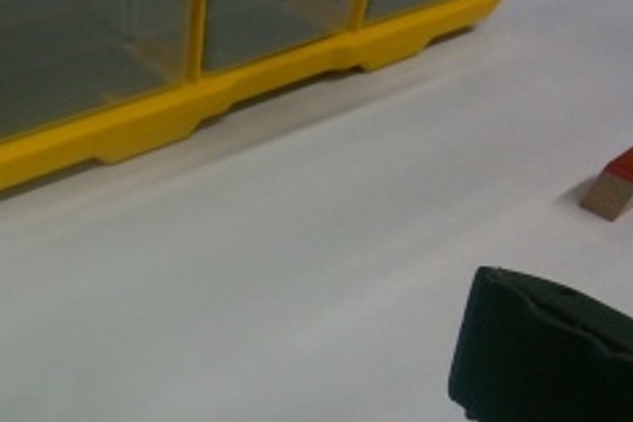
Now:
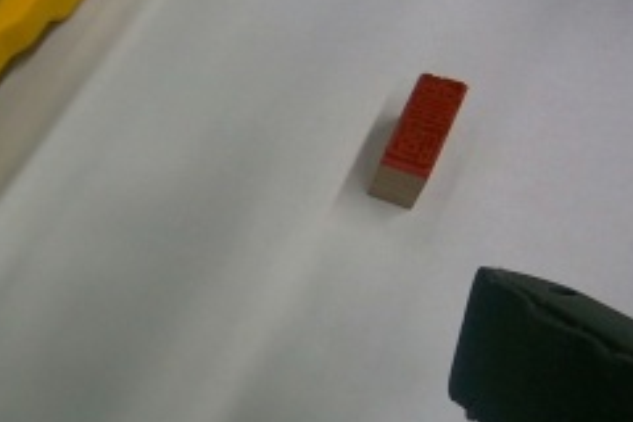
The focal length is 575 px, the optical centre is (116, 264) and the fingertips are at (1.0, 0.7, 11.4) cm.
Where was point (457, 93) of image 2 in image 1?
out of view
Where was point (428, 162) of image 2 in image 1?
out of view
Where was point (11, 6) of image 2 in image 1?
[347, 39]
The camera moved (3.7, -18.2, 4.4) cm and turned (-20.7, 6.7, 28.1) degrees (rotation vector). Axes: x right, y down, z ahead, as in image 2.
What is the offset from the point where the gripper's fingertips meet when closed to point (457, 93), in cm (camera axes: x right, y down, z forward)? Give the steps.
In image 1: out of view, so can't triangulate
Depth: about 17.8 cm
Right of the camera = (x - centre x) * depth / focal length = (457 - 116) * 17.8 / 575 = 10.6 cm
Down from the camera = (y - centre y) * depth / focal length = (93 - 264) * 17.8 / 575 = -5.3 cm
Offset = (right, down, depth) - fingertips = (10.6, -5.3, 17.8) - (1.0, 0.7, 11.4) = (9.6, -6.0, 6.4) cm
Between the fingers? no
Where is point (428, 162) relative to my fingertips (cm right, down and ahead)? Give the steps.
In image 1: out of view, so can't triangulate
Depth: about 17.1 cm
Right of the camera = (x - centre x) * depth / focal length = (428 - 116) * 17.1 / 575 = 9.3 cm
Down from the camera = (y - centre y) * depth / focal length = (162 - 264) * 17.1 / 575 = -3.0 cm
Offset = (right, down, depth) - fingertips = (9.3, -3.0, 17.1) - (1.0, 0.7, 11.4) = (8.3, -3.7, 5.7) cm
Between the fingers? no
